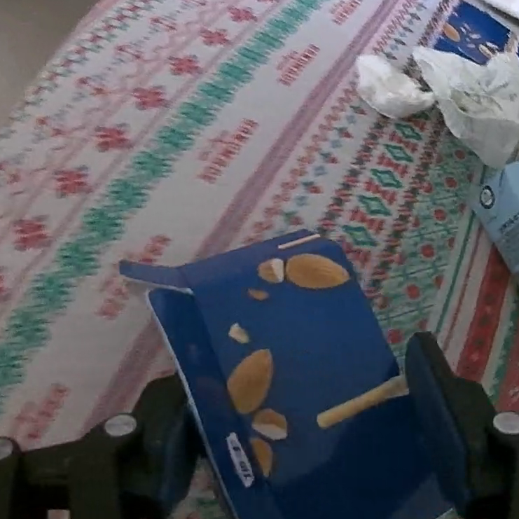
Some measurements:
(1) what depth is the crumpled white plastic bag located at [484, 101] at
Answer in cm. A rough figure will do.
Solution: ~17 cm
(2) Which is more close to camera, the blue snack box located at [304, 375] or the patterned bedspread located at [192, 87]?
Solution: the blue snack box
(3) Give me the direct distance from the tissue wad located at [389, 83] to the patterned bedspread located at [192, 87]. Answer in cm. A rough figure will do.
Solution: ~10 cm
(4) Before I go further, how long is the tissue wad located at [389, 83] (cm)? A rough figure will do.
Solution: ~4 cm
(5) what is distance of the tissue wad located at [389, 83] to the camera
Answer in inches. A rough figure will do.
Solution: ~8 in
